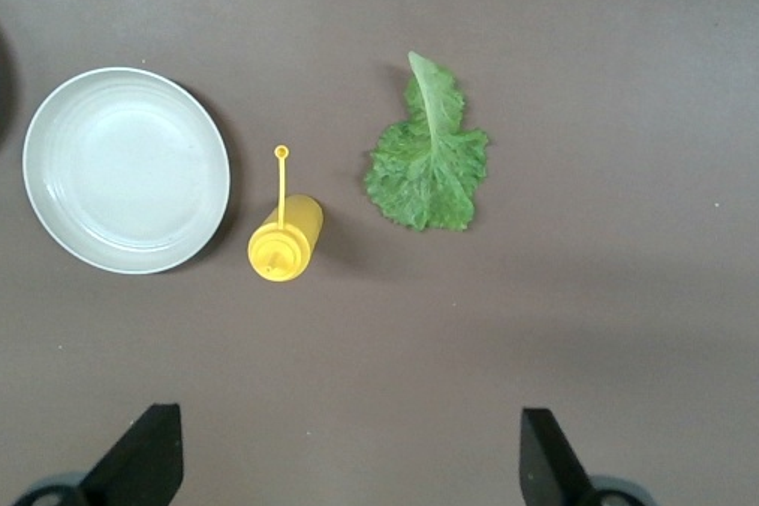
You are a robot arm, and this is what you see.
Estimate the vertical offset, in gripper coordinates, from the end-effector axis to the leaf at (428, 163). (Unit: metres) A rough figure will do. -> 0.06 metres up
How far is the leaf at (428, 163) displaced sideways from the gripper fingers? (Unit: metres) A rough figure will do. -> 0.05 metres to the right
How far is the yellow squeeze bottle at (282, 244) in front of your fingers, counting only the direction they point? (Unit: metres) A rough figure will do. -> roughly 0.27 metres
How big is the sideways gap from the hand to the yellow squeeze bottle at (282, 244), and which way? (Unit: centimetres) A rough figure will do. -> 7 centimetres to the left
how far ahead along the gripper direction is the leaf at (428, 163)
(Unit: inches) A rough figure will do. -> roughly 16 inches
